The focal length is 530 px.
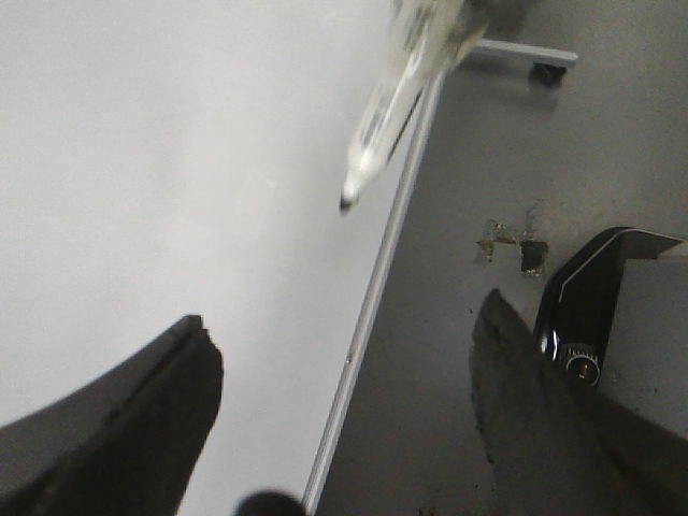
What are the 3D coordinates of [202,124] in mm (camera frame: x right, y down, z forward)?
(-84, -65, 313)

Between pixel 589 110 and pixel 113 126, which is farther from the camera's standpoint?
pixel 589 110

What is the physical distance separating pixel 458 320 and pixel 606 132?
486mm

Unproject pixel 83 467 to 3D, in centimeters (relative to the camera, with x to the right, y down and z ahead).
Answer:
(-3.2, 2.9, 6.5)

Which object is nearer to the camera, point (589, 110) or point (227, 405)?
point (227, 405)

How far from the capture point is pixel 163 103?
296 mm

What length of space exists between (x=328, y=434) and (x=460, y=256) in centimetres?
72.6

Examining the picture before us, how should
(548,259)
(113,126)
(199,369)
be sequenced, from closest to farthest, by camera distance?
(199,369) < (113,126) < (548,259)

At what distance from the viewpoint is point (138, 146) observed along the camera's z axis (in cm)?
29.0

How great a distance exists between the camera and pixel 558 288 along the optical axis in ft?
3.185

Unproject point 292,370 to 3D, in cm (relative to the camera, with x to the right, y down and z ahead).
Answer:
(-3.8, 9.9, 38.3)

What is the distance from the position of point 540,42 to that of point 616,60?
158 mm

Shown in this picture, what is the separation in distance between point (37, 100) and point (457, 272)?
0.917 m

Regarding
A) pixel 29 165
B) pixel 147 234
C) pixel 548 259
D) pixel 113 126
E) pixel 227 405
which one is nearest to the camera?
pixel 29 165

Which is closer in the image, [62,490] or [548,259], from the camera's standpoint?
[62,490]

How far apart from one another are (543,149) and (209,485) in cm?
96.3

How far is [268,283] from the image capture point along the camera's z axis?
0.359 metres

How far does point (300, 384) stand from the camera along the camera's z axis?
38.9 cm

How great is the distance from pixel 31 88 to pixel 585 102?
1084 millimetres

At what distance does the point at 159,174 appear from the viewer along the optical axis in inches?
11.83

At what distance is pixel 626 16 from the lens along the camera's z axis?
111.9 cm

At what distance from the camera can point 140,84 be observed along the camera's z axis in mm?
287

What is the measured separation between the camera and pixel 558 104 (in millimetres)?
1111
